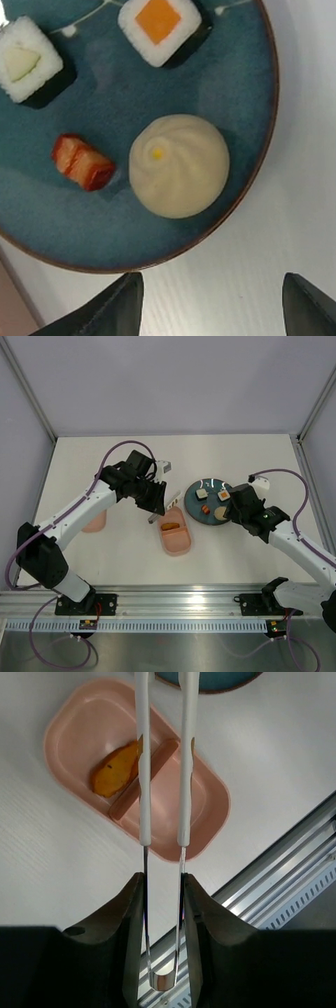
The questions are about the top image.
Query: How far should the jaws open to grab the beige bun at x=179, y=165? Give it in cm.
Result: The beige bun at x=179, y=165 has a width of 5.5cm.
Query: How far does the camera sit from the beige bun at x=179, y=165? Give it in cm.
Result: From the lens, the beige bun at x=179, y=165 is about 22.3cm away.
